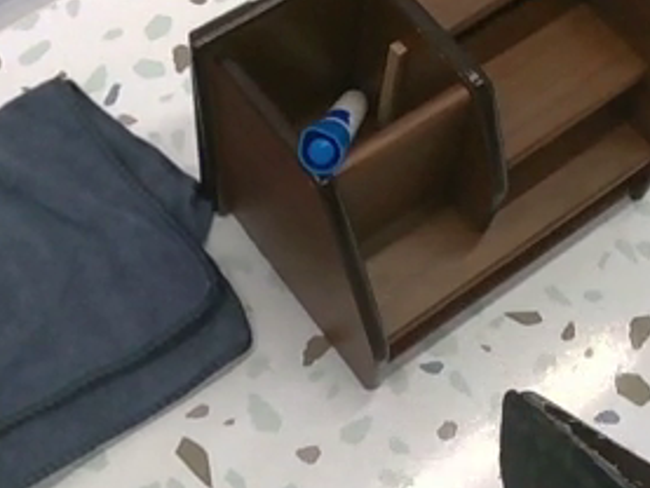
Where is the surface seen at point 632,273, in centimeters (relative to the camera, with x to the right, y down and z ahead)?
(15.6, 1.5, 47.1)

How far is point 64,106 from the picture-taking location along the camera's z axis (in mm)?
495

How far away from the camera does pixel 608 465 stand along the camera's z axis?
10.8 centimetres

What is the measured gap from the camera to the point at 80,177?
0.475 meters

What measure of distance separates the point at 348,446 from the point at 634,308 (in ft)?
0.527

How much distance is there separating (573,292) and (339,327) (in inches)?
5.10

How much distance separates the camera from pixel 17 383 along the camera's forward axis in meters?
0.420

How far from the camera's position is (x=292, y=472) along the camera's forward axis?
0.421 meters

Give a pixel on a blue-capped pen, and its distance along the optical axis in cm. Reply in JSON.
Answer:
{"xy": [327, 137], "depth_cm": 32.0}

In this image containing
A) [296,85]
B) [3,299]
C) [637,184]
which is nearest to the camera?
[296,85]

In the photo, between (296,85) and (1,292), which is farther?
(1,292)

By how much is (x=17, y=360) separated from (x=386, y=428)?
177 millimetres

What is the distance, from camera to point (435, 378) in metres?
0.444

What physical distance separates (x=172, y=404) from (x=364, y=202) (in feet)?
0.460

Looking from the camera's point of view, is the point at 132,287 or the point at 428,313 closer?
the point at 428,313

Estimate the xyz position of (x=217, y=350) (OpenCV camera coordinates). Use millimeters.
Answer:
(-52, 51, 439)

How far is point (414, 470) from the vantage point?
16.65 inches

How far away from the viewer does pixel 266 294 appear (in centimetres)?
46.3
